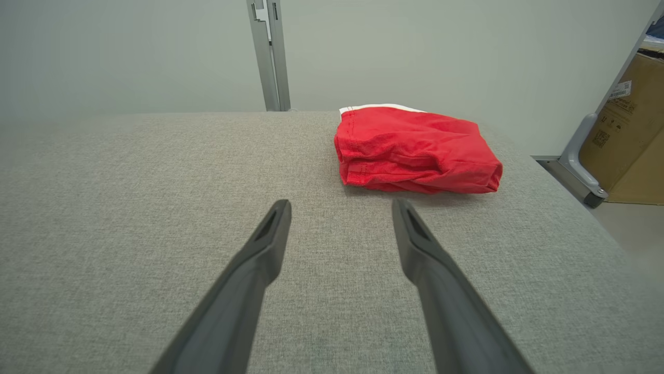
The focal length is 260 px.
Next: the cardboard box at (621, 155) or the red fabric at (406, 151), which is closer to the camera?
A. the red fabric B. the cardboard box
A. the red fabric
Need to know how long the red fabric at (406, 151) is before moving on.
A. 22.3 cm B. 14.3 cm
B. 14.3 cm
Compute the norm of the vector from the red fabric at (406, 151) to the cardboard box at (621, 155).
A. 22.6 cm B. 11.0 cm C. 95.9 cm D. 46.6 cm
C. 95.9 cm
